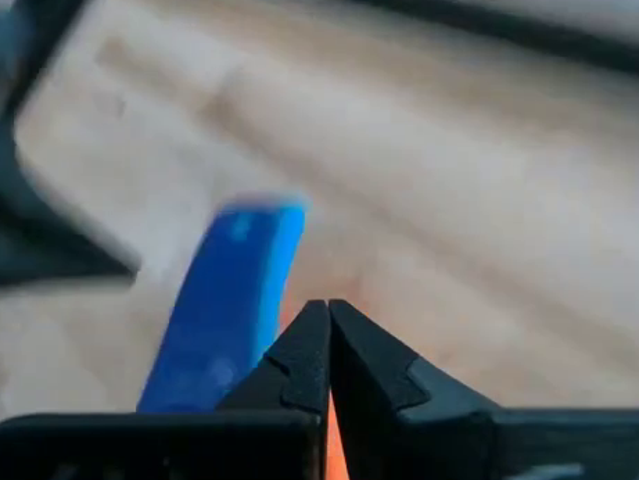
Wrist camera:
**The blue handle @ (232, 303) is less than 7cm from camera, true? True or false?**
False.

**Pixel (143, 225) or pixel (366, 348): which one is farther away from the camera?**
pixel (143, 225)

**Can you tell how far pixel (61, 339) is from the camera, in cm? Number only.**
26.5

